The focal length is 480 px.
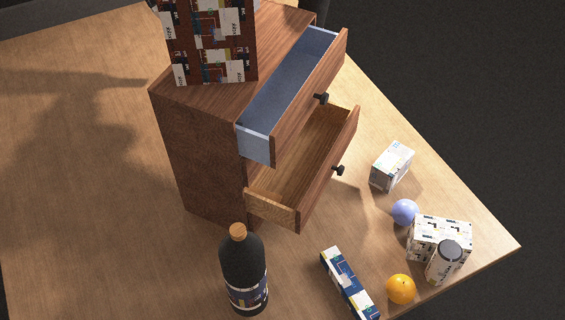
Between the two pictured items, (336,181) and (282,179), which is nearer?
(282,179)

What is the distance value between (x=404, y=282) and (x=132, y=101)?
0.962 metres

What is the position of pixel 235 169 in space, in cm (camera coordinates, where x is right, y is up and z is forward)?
(-9.5, -1.8, 97.3)

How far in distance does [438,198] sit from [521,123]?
1567 millimetres

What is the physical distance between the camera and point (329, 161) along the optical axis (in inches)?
42.55

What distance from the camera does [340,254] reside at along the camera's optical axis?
3.690 ft

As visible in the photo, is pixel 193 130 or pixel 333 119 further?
pixel 333 119

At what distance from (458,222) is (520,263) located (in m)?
1.168

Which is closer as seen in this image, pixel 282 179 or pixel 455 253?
pixel 455 253

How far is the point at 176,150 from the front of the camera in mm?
1032

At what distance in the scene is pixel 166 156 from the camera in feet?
4.453

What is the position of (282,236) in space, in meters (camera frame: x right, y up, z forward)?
(0.001, -0.189, 1.197)

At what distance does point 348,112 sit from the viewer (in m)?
1.207

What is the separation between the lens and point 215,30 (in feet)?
2.706

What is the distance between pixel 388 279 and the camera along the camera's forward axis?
1082mm

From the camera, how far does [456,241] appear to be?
1.075m

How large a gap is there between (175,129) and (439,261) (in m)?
0.619

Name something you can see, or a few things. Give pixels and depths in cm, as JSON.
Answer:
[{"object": "ball", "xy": [404, 212], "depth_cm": 116.4}, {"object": "can", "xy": [443, 262], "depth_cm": 102.2}, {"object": "bottle", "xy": [244, 270], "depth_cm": 89.0}, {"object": "box", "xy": [390, 167], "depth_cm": 123.1}]
